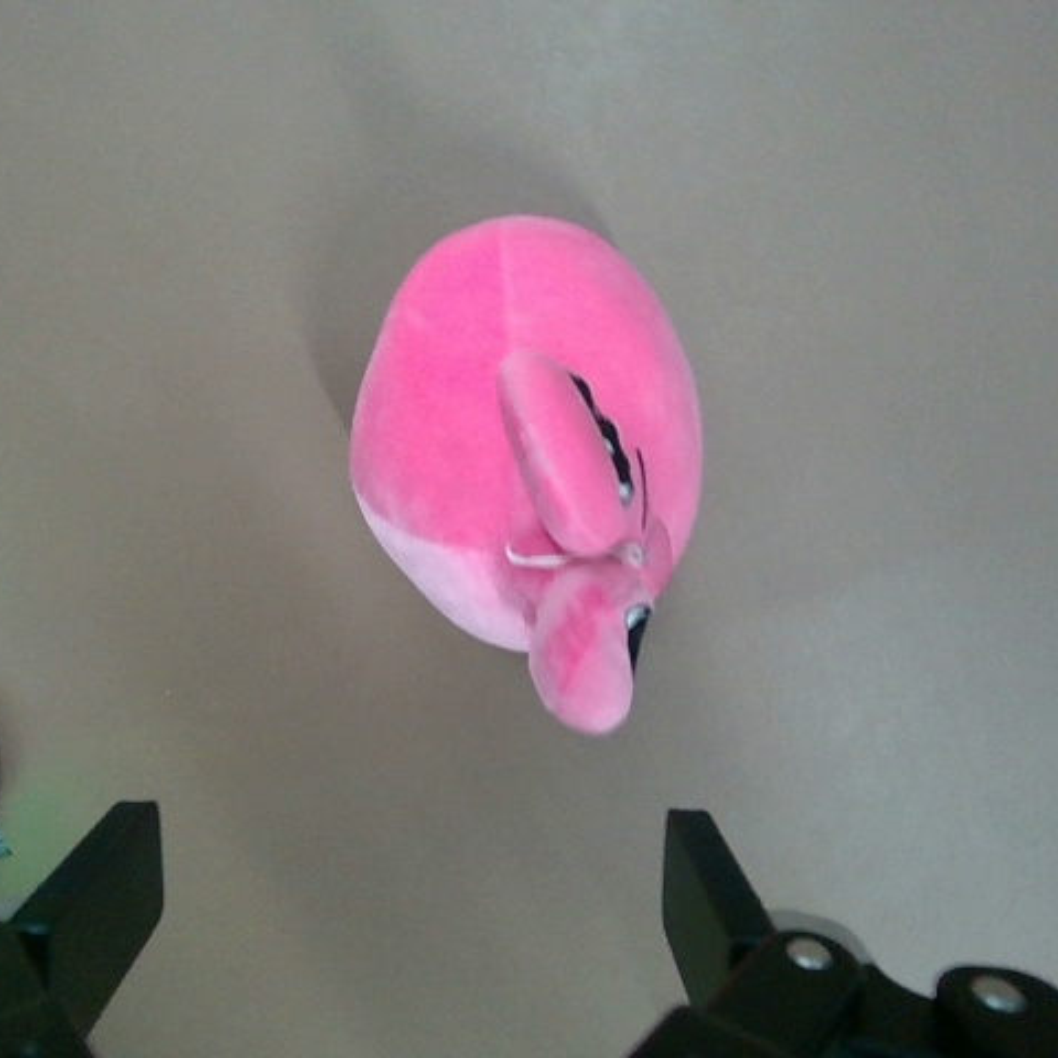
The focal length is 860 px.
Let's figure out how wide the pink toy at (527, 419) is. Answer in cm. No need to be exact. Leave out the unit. 14
